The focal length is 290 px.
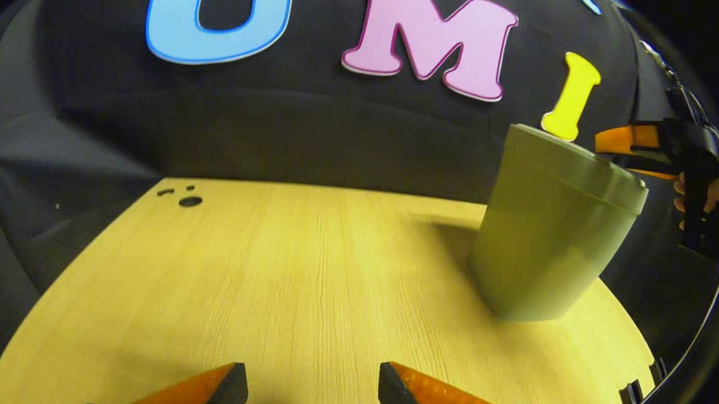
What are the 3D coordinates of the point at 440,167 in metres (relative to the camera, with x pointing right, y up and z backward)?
(0.202, 0.101, -0.704)

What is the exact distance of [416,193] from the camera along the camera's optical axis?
0.755 meters

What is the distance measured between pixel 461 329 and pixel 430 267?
15.4cm

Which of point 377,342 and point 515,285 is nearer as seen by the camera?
point 377,342

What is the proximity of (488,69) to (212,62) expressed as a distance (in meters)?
0.577

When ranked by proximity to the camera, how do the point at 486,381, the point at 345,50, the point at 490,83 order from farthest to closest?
1. the point at 490,83
2. the point at 345,50
3. the point at 486,381

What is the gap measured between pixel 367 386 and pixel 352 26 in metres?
0.658

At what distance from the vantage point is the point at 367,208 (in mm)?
677

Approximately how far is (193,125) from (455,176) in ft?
2.127

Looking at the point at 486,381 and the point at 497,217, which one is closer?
the point at 486,381

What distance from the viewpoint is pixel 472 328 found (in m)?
0.353

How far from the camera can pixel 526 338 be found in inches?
13.30

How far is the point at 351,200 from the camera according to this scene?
70.3cm

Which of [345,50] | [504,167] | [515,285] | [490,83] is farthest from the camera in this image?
[490,83]

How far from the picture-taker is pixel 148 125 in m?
0.528

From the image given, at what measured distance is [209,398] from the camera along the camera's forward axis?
82 mm

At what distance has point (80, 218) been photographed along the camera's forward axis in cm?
50.0

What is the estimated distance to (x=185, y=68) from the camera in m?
0.462

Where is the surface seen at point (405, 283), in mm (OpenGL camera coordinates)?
(75, -143, -436)

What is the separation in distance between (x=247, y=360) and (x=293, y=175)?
51.4cm

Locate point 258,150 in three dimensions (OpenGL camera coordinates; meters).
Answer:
(-0.229, 0.141, -0.634)

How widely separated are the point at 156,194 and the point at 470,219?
0.805 metres

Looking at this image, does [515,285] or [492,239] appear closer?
[515,285]
